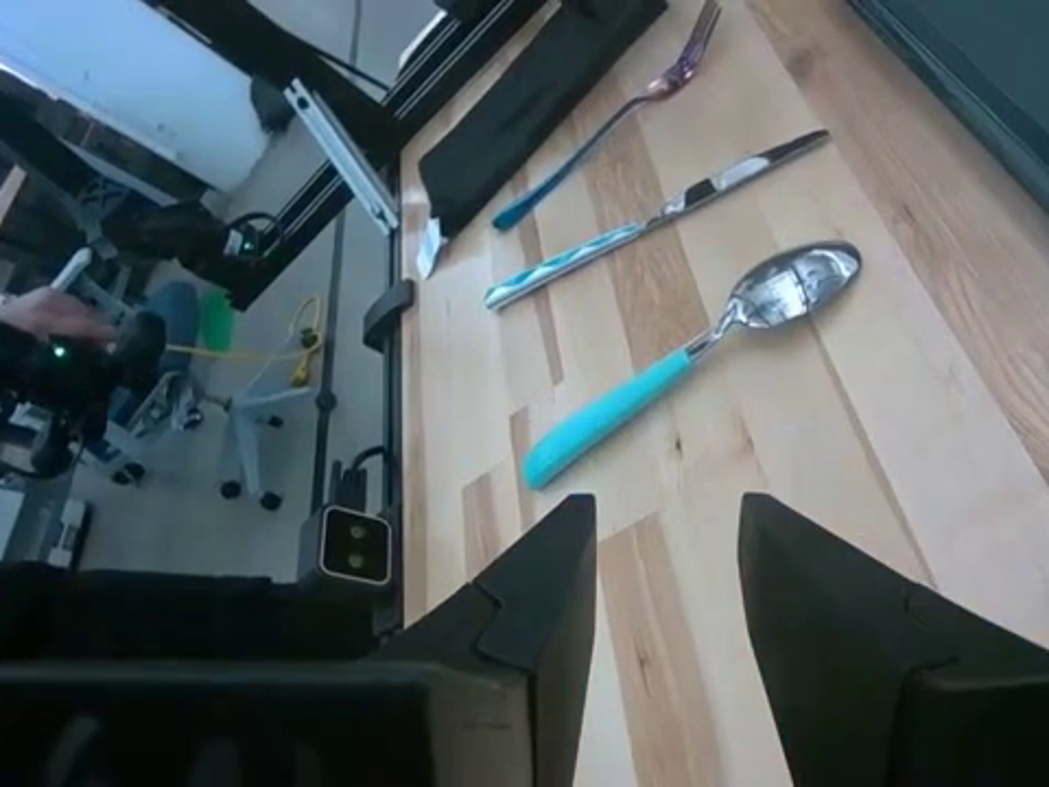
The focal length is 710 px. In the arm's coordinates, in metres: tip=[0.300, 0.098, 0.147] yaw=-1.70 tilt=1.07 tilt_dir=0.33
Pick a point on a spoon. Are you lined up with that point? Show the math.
Spoon: pixel (645, 390)
Spot straight below the gripper: (962, 667)
Offset right in the picture ≈ -0.104 m
Offset up in the picture ≈ 0.134 m
Picture right, in the arm's axes = (cos(yaw), sin(yaw)) = (cos(-1.70), sin(-1.70)) = (-0.129, -0.992)
Picture up, in the arm's axes = (-sin(yaw), cos(yaw)) = (0.992, -0.129)
Move = offset right × picture right + offset up × picture up = -0.104 × (-0.129, -0.992) + 0.134 × (0.992, -0.129) = (0.146, 0.086) m
Target = tip + move = (0.300, 0.098) + (0.146, 0.086) = (0.446, 0.184) m
Distance to move = √(0.146² + 0.086²) = 0.169 m
Lined up (within 0.02 m)? 0.169 ≥ 0.02, so no
